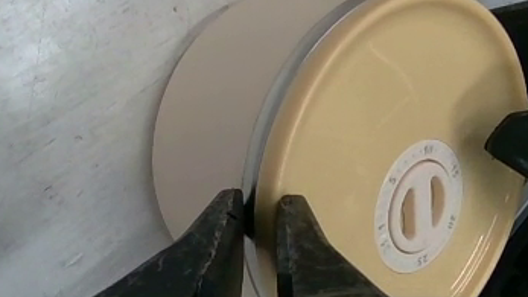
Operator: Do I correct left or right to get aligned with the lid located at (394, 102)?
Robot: right
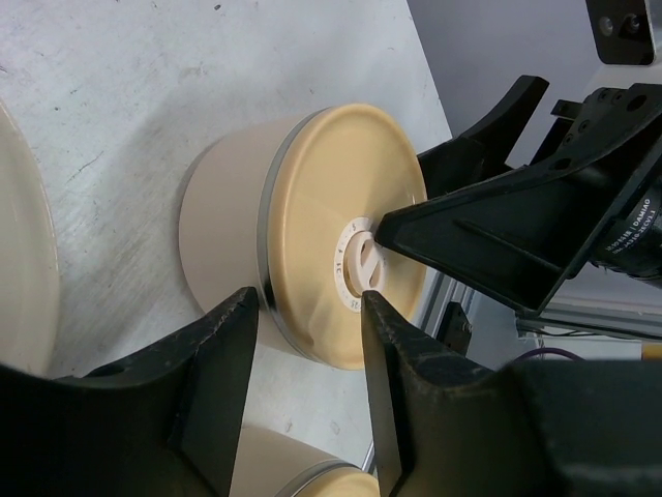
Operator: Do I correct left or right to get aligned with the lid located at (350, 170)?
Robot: right
